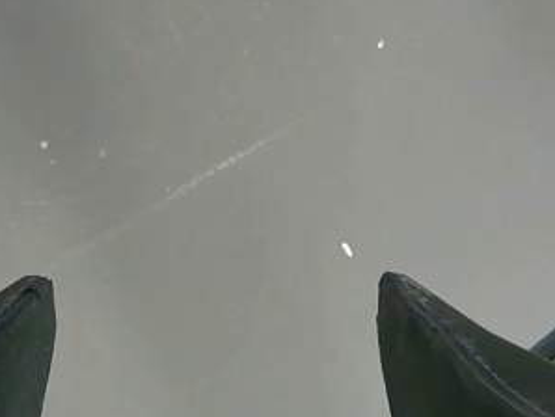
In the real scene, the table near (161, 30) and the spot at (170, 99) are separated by 26 millimeters, point to point.
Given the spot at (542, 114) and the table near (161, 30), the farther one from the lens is the spot at (542, 114).
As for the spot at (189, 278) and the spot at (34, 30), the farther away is the spot at (189, 278).
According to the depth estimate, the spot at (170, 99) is 271 millimeters from the camera.
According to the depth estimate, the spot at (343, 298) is 335 millimeters from the camera.
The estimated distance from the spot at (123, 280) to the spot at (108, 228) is 22 millimeters.
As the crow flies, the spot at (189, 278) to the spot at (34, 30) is 113 millimeters.
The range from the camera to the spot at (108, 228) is 269 millimeters.
